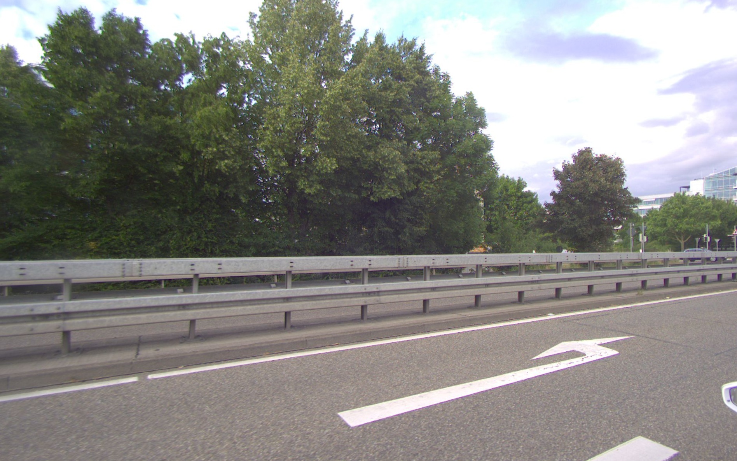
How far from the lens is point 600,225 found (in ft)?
101

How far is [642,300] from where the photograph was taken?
9.01 meters

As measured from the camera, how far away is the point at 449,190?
20.2 m

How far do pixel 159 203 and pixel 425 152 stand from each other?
12424 millimetres

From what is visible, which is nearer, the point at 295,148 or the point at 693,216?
the point at 295,148

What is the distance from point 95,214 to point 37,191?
77.5 inches

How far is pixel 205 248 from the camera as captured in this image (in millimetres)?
16635

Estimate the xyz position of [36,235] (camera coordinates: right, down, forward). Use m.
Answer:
(-12.49, 0.20, 14.44)

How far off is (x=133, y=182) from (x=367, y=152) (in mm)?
9545

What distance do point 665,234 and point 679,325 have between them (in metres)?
87.4

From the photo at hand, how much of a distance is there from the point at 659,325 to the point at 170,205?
16.3 m

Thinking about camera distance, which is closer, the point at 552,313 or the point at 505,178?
the point at 552,313

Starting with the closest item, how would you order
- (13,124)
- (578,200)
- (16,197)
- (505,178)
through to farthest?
1. (13,124)
2. (16,197)
3. (578,200)
4. (505,178)

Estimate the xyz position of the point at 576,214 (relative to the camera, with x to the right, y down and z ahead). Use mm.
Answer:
(16802, -1279, 30922)

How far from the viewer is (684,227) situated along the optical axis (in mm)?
64055

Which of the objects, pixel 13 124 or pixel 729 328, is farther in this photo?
pixel 13 124

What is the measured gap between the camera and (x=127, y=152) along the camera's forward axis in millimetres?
14008

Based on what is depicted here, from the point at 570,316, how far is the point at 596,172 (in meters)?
27.0

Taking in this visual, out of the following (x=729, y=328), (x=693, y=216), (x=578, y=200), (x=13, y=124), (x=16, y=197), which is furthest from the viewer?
(x=693, y=216)

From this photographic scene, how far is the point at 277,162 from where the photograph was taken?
1555 cm

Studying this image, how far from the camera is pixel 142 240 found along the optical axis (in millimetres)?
15669

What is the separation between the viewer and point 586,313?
7459mm

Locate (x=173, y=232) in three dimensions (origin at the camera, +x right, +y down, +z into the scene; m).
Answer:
(-8.11, 0.09, 15.93)
